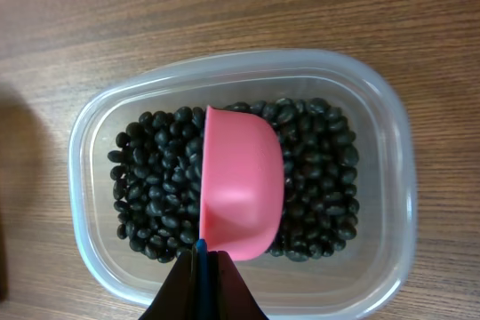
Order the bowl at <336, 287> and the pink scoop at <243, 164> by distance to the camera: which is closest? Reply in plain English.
Closer: the pink scoop

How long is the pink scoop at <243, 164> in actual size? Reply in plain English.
It comes to about 2.6in.

